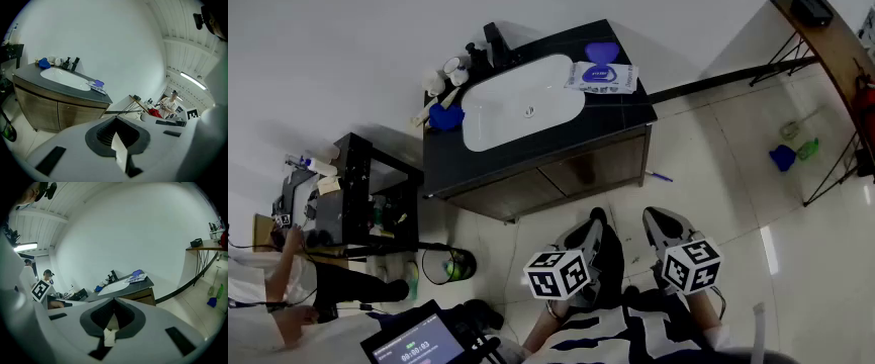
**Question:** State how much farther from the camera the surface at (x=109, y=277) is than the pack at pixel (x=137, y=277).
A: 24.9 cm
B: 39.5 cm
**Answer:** B

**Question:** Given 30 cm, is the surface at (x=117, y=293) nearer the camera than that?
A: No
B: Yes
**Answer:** A

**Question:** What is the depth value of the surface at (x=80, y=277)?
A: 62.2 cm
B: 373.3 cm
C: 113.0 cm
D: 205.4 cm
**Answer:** C

